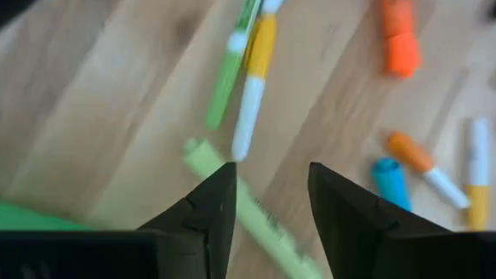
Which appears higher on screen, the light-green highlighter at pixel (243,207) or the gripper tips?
The gripper tips.
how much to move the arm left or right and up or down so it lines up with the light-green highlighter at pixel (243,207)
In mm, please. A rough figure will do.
14mm left, then 46mm down.
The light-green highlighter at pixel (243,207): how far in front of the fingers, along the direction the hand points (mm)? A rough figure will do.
43mm.
